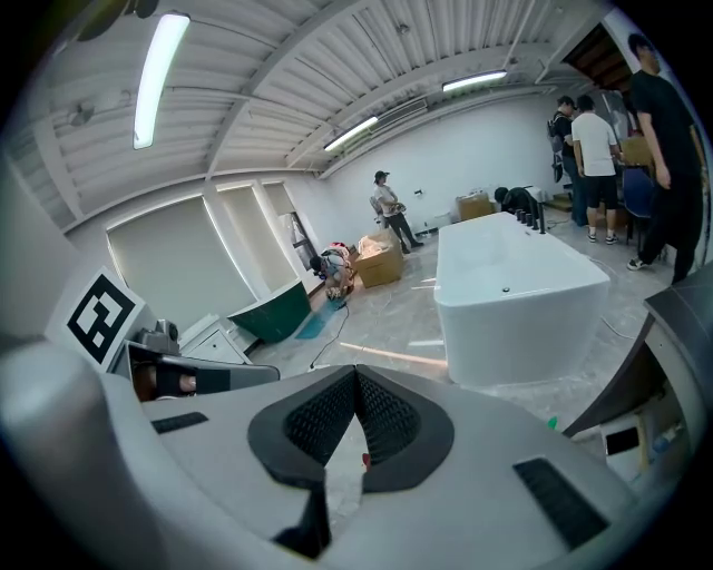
The camera is separated from the surface at [220, 275] by 2.12 m.
The camera is separated from the surface at [491, 282] by 1.18 m.
From the lens, the surface at [462, 168] is about 2.82 m away.
The range from the camera to the surface at [399, 342] is 1.28 m.
In the depth comparison of the surface at [433, 235] and the surface at [494, 337], the closer one is the surface at [494, 337].
